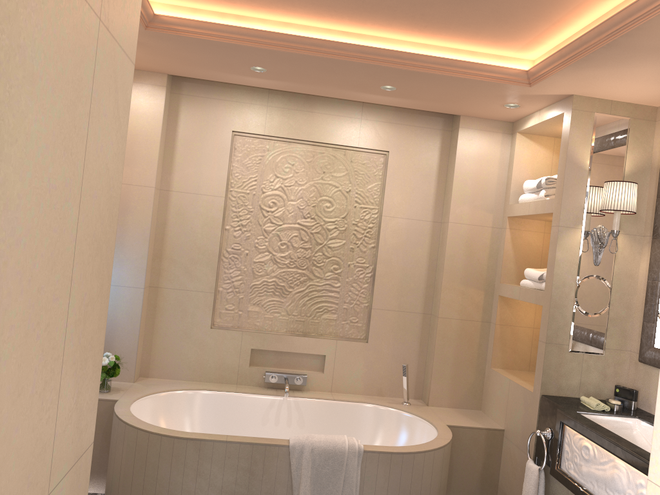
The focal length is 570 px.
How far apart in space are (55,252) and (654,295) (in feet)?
10.0

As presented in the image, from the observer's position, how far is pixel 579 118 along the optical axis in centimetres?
311

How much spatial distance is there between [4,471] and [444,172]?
3.63 meters

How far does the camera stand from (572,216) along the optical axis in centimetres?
312

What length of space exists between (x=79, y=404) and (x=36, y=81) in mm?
492

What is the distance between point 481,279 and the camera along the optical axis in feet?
12.6

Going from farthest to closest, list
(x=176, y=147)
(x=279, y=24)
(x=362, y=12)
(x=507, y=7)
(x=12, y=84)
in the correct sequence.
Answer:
(x=176, y=147)
(x=279, y=24)
(x=362, y=12)
(x=507, y=7)
(x=12, y=84)

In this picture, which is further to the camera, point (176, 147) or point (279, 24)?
point (176, 147)

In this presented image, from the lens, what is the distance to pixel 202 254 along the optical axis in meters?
3.79

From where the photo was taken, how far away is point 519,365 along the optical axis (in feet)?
12.5

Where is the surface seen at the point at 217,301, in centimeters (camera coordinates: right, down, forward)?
(-75, 36, 383)

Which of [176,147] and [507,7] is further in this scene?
[176,147]

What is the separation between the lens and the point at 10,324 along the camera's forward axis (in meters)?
0.58

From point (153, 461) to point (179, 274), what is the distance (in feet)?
4.34

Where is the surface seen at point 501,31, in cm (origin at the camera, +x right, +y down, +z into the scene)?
(83, -104, 275)

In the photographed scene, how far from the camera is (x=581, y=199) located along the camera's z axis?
123 inches

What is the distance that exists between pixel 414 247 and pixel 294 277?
2.79ft

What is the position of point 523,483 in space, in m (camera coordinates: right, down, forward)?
(1.08, 1.32, 3.19)

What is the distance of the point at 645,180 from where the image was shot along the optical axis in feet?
10.4

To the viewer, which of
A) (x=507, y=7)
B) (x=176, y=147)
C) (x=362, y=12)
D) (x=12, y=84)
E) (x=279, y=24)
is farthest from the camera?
(x=176, y=147)

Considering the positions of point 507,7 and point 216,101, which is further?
point 216,101

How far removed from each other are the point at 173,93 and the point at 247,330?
164cm

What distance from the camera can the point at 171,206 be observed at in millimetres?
3763
